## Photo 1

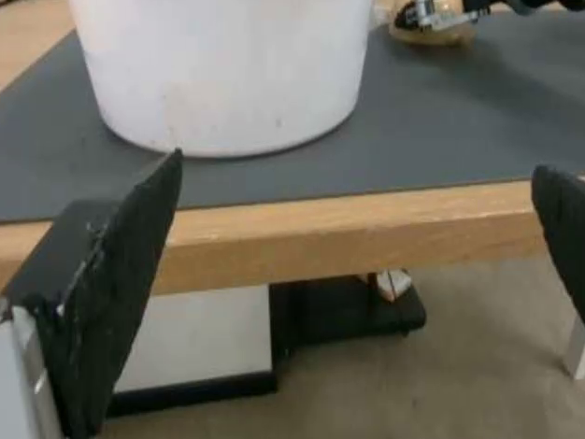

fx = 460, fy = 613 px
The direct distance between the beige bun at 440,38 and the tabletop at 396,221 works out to 27.8 cm.
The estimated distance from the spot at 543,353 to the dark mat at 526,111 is 109.8 cm.
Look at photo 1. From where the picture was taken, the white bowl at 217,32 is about 25.0 cm away.
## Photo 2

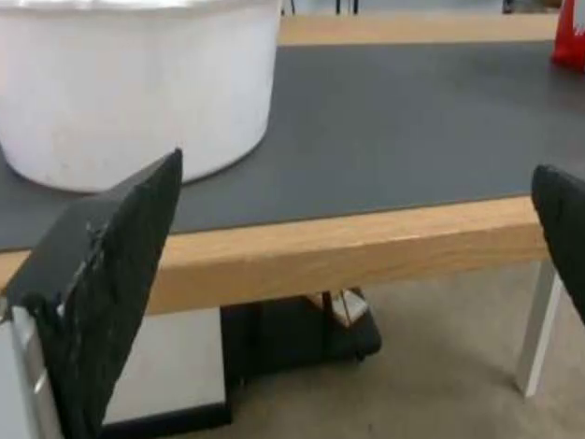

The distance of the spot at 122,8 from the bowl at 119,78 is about 3.3 cm.
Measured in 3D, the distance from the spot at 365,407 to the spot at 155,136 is 104.9 cm.
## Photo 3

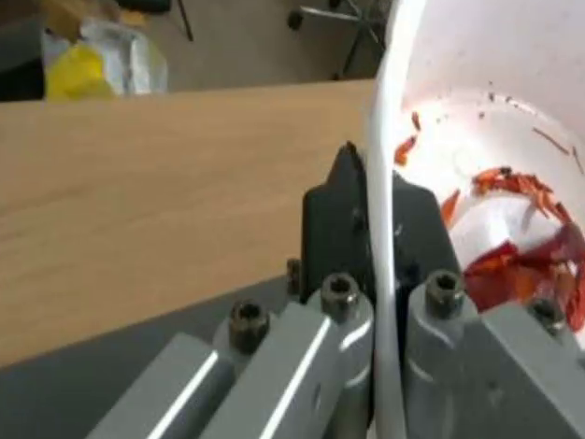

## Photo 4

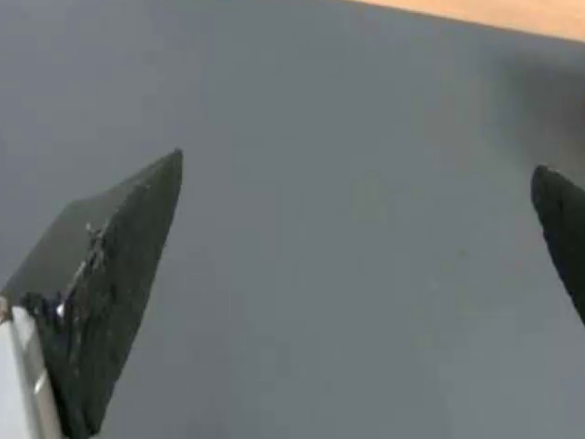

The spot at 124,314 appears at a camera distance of 10.1 cm.
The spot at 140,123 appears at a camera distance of 31.7 cm.
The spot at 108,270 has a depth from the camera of 9.3 cm.
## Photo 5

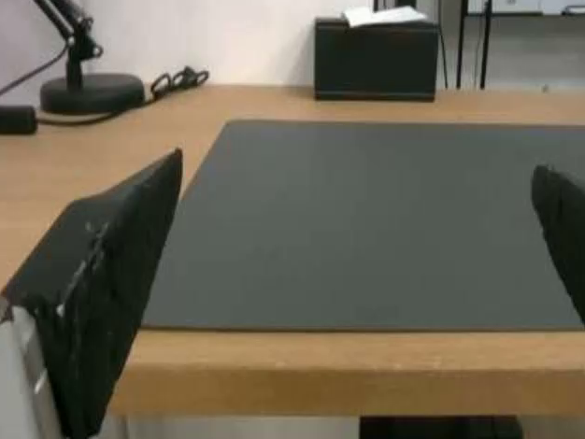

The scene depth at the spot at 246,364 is 26.0 cm.
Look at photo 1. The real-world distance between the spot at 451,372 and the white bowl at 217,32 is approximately 114.1 cm.
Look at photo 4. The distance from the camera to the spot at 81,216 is 9.8 cm.
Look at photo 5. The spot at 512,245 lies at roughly 33.6 cm from the camera.
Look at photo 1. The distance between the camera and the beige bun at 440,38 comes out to 46.9 cm.
